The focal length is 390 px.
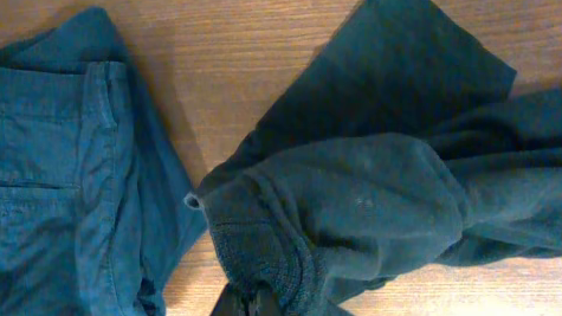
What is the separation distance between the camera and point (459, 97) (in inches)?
12.28

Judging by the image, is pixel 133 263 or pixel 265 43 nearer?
pixel 133 263

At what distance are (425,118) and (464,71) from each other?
0.158 ft

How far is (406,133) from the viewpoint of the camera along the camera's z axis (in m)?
0.310

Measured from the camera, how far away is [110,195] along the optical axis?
0.905 ft

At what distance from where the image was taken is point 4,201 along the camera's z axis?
0.979 ft

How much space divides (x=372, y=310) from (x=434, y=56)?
208 mm

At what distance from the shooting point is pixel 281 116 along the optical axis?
0.318 m

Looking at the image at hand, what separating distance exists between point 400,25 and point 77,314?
13.25 inches

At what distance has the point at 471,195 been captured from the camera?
246 millimetres

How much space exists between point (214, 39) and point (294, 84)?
3.11 inches

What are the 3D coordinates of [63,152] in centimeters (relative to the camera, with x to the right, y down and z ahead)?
(-18.1, -0.5, 30.6)

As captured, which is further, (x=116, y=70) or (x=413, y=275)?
(x=413, y=275)

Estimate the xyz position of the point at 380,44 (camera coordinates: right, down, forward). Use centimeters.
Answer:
(7.9, -9.1, 31.7)

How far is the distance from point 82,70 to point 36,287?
177mm

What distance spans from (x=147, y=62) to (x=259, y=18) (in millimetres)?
104

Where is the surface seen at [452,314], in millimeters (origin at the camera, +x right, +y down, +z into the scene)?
(134, 122, 308)

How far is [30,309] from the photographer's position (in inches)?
10.59

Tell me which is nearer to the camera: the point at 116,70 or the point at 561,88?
the point at 116,70

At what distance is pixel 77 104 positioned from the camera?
0.979 feet

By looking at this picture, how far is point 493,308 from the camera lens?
0.307 m
